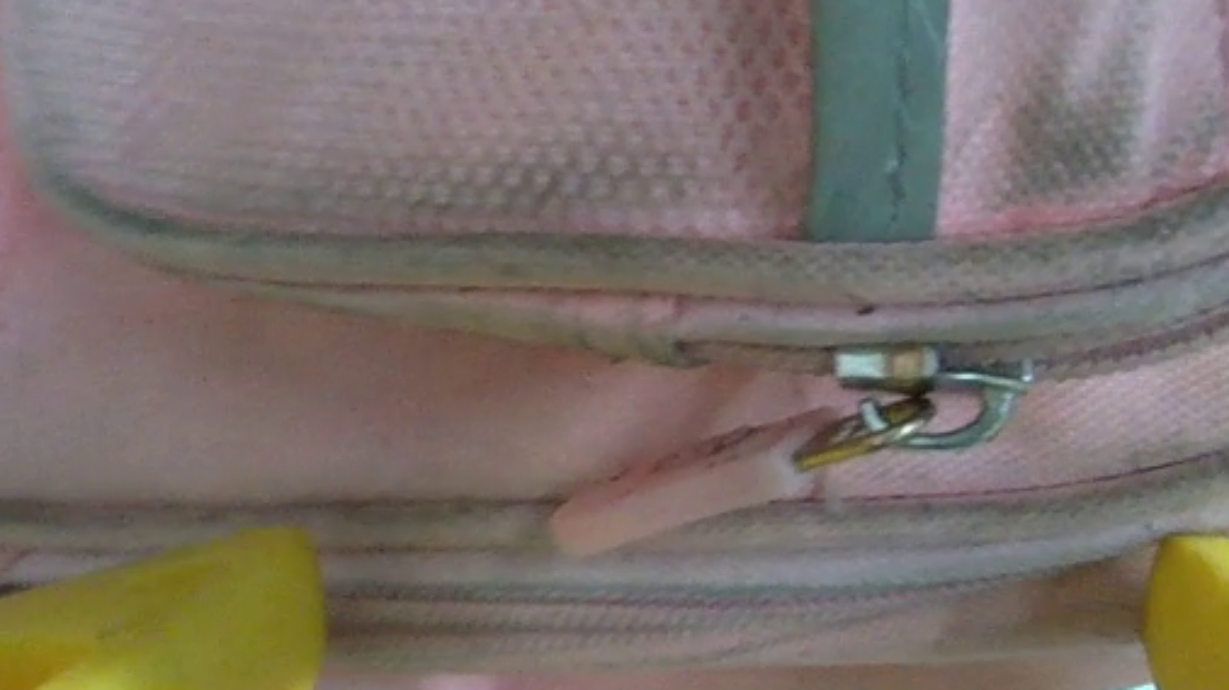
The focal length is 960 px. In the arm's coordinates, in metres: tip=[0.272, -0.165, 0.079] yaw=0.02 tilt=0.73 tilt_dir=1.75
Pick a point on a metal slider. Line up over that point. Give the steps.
Metal slider: at (914, 368)
Going straight down, the gripper lands at: (736, 586)
Error right in the picture ≈ 0.017 m
Error up in the picture ≈ 0.019 m
Picture right, in the arm's axes = (cos(yaw), sin(yaw)) = (cos(0.02), sin(0.02)) = (1.000, 0.020)
Picture up, in the arm's axes = (-sin(yaw), cos(yaw)) = (-0.020, 1.000)
Move = error right × picture right + error up × picture up = 0.017 × (1.000, 0.020) + 0.019 × (-0.020, 1.000) = (0.017, 0.019) m
Goal = tip + move = (0.272, -0.165) + (0.017, 0.019) = (0.289, -0.146) m
Distance to move = √(0.017² + 0.019²) = 0.025 m
Lined up before the move (within 0.02 m)? 0.025 ≥ 0.02, so no
